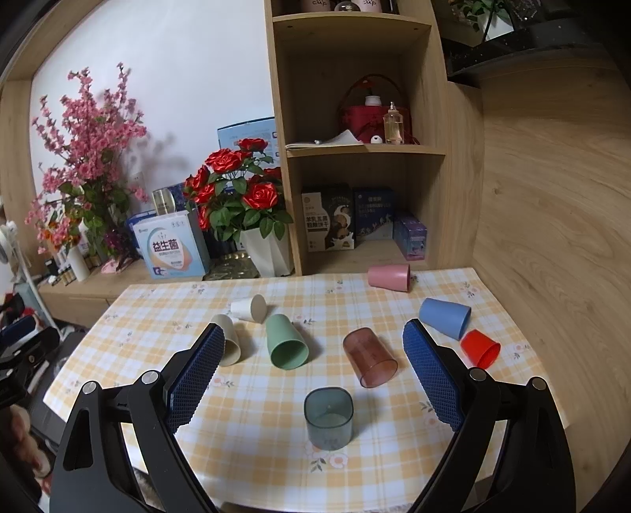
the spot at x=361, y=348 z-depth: 0.385 meters
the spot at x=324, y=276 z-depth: 0.712 meters
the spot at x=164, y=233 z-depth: 0.760 meters
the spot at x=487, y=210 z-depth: 0.544 meters
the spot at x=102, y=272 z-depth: 0.972 meters
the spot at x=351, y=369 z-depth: 0.419 meters
